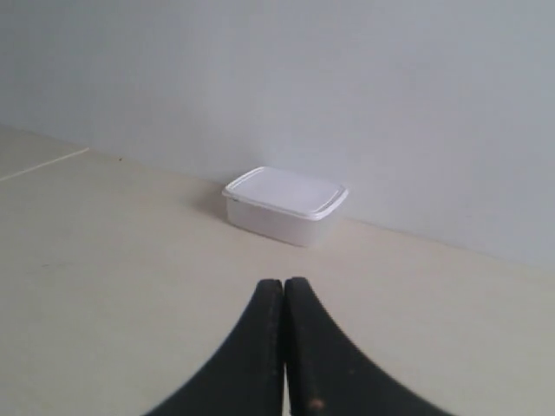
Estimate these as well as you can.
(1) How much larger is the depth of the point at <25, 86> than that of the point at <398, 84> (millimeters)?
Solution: The point at <25, 86> sits 457 mm further back.
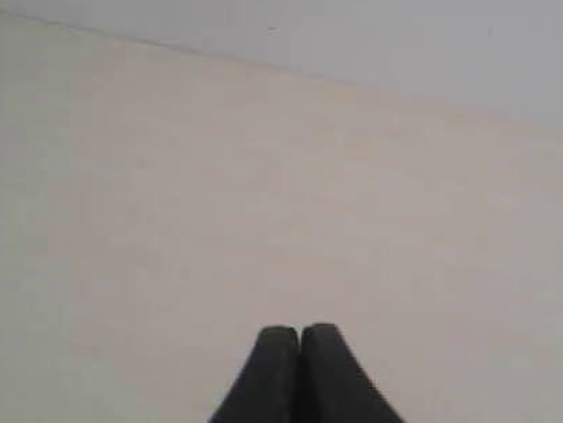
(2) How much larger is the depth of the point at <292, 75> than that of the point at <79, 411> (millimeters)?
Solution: The point at <292, 75> sits 368 mm further back.
